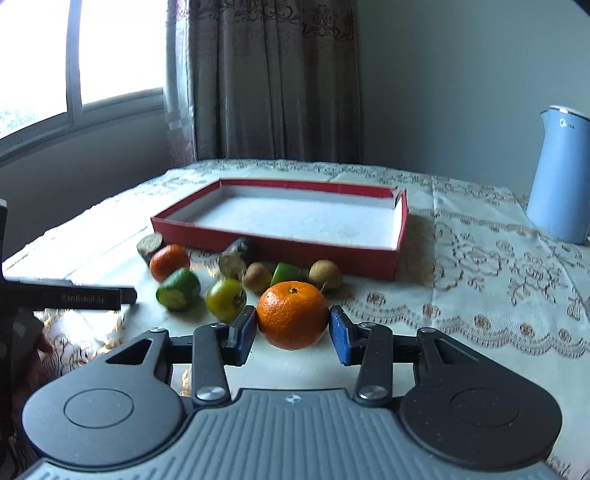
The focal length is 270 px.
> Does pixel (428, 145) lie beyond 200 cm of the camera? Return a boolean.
false
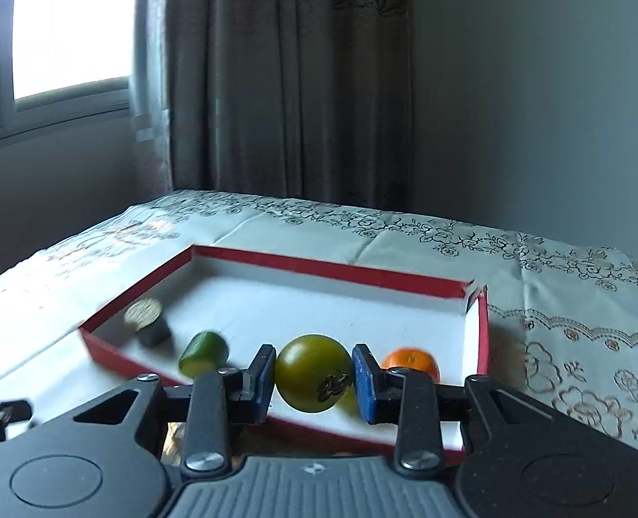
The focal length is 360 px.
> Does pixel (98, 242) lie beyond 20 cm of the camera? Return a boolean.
true
